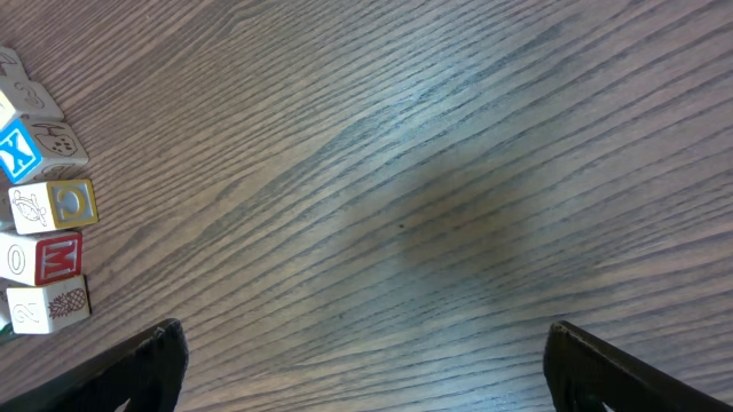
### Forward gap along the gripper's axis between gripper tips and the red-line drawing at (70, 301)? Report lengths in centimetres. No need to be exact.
12 cm

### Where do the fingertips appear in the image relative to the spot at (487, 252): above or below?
Below

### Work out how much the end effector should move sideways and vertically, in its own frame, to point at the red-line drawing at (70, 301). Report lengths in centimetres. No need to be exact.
Left by 20 cm / down by 9 cm

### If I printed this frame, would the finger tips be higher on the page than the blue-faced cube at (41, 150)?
No

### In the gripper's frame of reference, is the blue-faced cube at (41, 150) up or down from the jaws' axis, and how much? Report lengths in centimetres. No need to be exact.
Up by 1 cm

